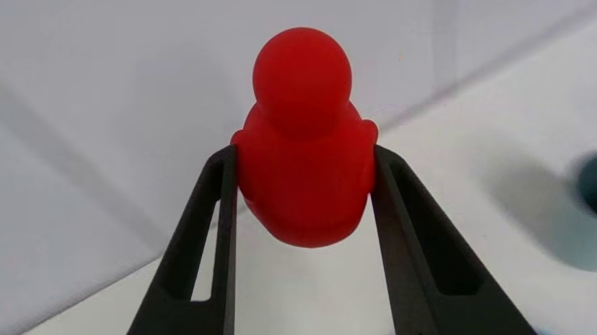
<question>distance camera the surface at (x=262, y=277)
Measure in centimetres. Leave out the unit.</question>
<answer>50.0</answer>
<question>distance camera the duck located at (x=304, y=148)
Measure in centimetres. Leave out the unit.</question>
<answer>11.0</answer>
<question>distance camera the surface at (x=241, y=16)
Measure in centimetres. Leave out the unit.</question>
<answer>38.1</answer>
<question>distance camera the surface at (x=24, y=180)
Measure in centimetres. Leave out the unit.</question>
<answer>38.8</answer>
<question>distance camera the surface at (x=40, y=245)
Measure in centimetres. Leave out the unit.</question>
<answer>44.8</answer>
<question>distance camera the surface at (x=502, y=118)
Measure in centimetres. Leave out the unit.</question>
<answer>54.0</answer>
